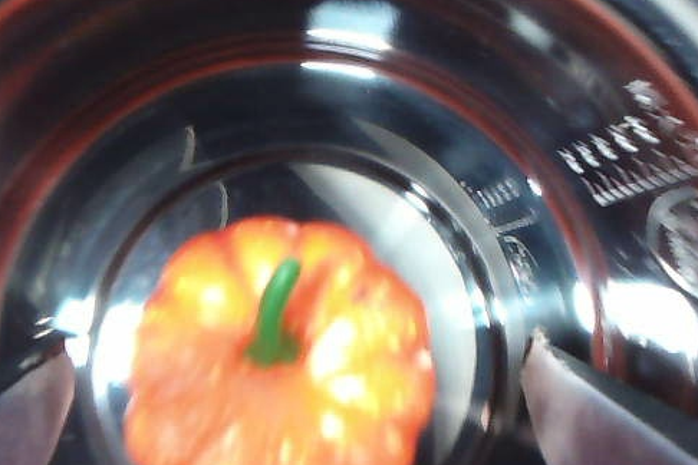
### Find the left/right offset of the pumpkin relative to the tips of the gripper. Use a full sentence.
The lateral shift required before the jaws line up with the pumpkin is 0.4 cm to the left.

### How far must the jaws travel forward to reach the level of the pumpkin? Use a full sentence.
In the gripper's forward direction, the gap from the tips to the pumpkin measures 1.0 cm.

